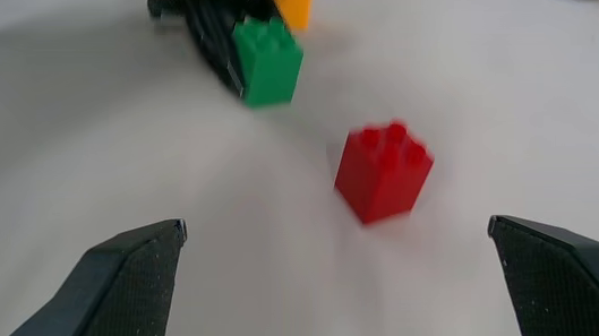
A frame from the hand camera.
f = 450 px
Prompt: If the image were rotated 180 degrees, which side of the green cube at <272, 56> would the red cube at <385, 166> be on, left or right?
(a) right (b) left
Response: (b)

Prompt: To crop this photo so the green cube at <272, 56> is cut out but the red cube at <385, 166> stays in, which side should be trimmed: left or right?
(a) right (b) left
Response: (b)

